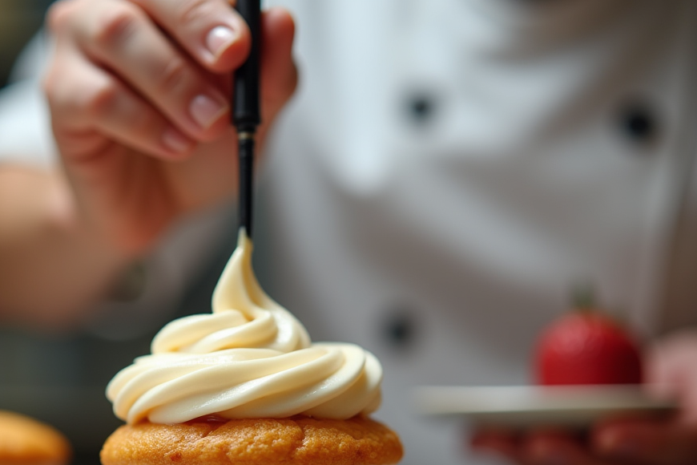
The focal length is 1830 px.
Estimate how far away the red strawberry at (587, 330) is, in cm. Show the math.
Endpoints: (533, 361), (642, 362)
Actual size: about 3.1 cm
Apparent size = sqrt((642 - 533)^2 + (362 - 361)^2) = 109 px
Depth = focal length * actual size / apparent size = 1830 * 3.1 / 109 = 52.0 cm
